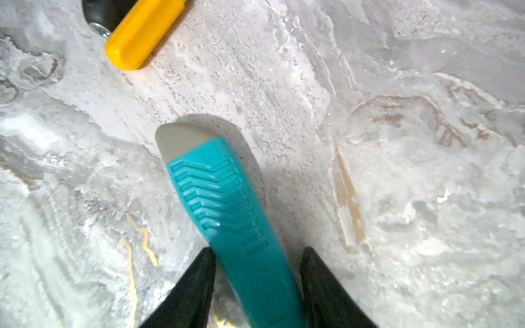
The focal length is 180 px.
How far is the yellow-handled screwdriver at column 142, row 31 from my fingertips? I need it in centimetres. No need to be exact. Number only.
13
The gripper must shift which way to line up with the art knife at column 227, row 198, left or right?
left
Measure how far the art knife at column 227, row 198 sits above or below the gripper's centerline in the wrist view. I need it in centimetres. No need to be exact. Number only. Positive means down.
-4
